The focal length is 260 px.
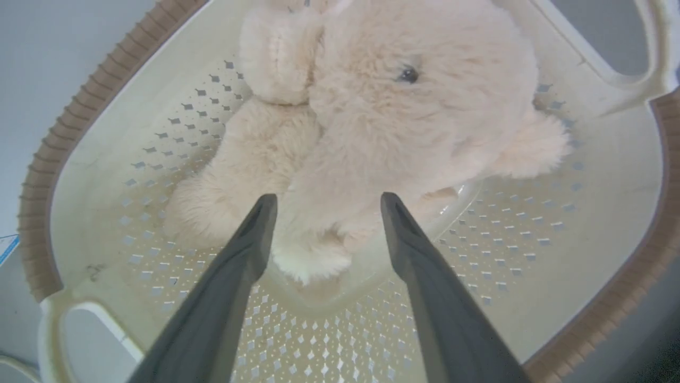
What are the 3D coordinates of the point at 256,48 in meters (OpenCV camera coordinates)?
(-0.042, -0.071, 0.135)

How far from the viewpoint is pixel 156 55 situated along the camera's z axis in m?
0.14

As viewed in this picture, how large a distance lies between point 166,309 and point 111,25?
0.20m

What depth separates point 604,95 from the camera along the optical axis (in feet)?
0.41

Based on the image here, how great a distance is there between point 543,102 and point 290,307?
0.25 meters

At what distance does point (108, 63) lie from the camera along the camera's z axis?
12.5cm

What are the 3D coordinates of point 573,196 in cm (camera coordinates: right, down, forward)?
(14.1, 0.7, 14.9)

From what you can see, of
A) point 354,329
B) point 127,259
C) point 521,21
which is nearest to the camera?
point 521,21

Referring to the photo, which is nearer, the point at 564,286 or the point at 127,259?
the point at 564,286

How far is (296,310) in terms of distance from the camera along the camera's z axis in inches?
9.37

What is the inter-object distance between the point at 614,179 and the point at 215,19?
0.755 ft

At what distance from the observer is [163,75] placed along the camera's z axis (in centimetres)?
14.6

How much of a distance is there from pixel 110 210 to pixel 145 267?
0.04 metres

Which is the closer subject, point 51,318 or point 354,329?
point 51,318

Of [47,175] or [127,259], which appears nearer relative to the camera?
[47,175]

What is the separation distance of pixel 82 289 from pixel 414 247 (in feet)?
0.58

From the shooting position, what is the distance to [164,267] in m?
0.18

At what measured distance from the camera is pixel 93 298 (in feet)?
0.45

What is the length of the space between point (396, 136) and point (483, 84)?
4.5 cm

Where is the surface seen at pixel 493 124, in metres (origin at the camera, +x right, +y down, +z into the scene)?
(0.074, -0.028, 0.121)

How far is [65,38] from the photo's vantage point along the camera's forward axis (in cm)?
16.1

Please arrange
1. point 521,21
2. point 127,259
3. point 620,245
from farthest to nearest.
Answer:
point 127,259 → point 521,21 → point 620,245

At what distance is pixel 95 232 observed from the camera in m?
0.15
